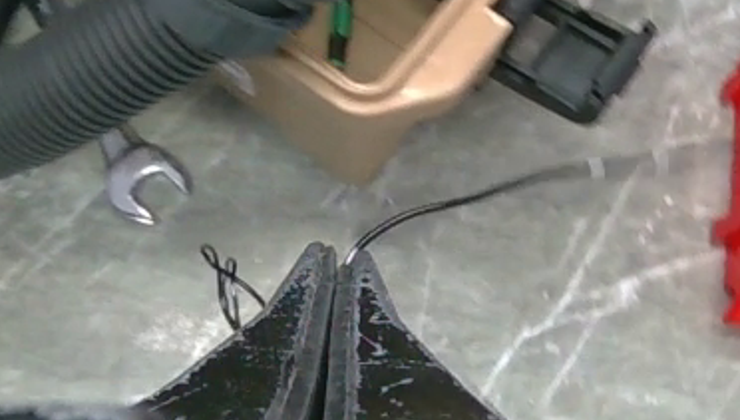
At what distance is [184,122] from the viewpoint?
498 mm

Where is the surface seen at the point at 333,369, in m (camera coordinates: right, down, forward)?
(-0.004, 0.017, 0.092)

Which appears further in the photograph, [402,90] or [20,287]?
[20,287]

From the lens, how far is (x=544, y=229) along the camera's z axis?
19.42 inches

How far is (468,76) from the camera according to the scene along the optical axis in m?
0.326

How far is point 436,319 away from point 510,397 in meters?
0.057

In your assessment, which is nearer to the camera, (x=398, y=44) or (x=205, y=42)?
(x=205, y=42)

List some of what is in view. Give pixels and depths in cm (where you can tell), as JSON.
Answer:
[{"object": "black cable", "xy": [474, 194]}, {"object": "toolbox", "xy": [376, 98], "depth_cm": 32.1}]

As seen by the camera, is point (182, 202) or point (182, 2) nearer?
point (182, 2)

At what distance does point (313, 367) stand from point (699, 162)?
1.530ft

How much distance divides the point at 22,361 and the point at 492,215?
266mm

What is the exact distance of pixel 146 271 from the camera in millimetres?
474

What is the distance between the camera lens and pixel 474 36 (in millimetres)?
330

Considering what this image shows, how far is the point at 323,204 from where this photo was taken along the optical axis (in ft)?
1.606

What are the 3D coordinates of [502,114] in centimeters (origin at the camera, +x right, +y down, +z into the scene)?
(7.9, -5.7, 51.0)

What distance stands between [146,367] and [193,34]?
237mm

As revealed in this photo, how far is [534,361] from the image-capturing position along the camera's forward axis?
47.3 centimetres

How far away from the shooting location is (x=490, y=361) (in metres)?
0.472
